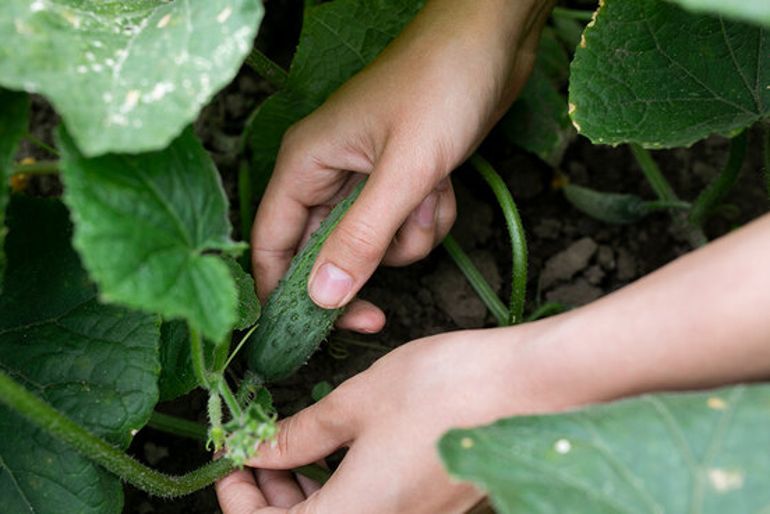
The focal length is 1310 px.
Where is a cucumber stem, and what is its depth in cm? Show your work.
Position in the image: (512, 235)
Endpoints: (480, 155), (521, 321)
Apparent span = √((521 − 480)² + (321 − 155)²) = 171 px
True span ≈ 8.2 cm
Distance from the camera = focal length × true span ÷ apparent span = 1310 × 8.2 ÷ 171 = 62.8 cm
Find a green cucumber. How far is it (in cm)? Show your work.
Position in the image: (295, 312)
Endpoints: (265, 382), (361, 183)
Apparent span = √((361 − 265)² + (382 − 183)²) = 221 px
True span ≈ 10.0 cm
Distance from the camera = focal length × true span ÷ apparent span = 1310 × 10.0 ÷ 221 = 59.3 cm
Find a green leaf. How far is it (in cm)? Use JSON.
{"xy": [24, 464], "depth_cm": 55.5}
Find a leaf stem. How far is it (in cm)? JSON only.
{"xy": [85, 437], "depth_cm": 52.3}
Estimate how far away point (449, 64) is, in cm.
58.0
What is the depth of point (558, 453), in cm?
44.7
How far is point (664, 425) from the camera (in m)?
0.446
